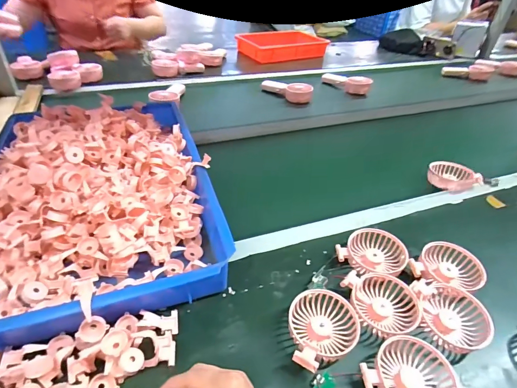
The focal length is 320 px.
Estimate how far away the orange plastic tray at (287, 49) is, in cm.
141.4
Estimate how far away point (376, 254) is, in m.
0.509
